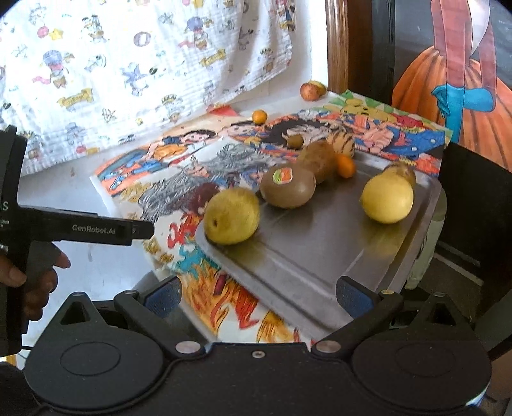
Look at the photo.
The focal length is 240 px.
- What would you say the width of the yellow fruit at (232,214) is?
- 5.2 centimetres
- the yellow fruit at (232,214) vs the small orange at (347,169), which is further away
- The small orange
